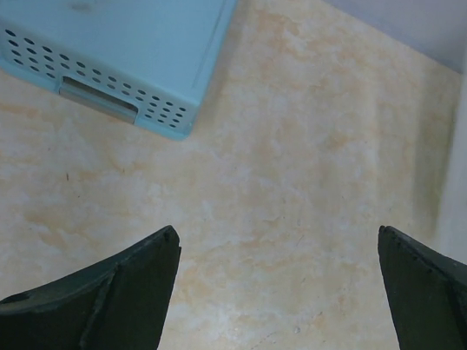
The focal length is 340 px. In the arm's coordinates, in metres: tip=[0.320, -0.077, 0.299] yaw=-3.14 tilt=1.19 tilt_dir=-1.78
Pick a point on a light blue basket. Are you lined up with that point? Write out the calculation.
Light blue basket: at (128, 49)
Spot straight below the gripper: (166, 265)
Error right in the picture: about -0.071 m
Error up in the picture: about 0.198 m
Picture right, in the arm's axes = (cos(yaw), sin(yaw)) = (cos(-3.14), sin(-3.14)) = (-1.000, -0.002)
Picture up, in the arm's axes = (-sin(yaw), cos(yaw)) = (0.002, -1.000)
Move = error right * picture right + error up * picture up = -0.071 * (-1.000, -0.002) + 0.198 * (0.002, -1.000) = (0.071, -0.198) m
Goal = tip + move = (0.320, -0.077) + (0.071, -0.198) = (0.391, -0.275) m
Length of the move = sqrt(0.071^2 + (-0.198)^2) = 0.210 m
Lined up (within 0.02 m)? 0.210 >= 0.02, so no
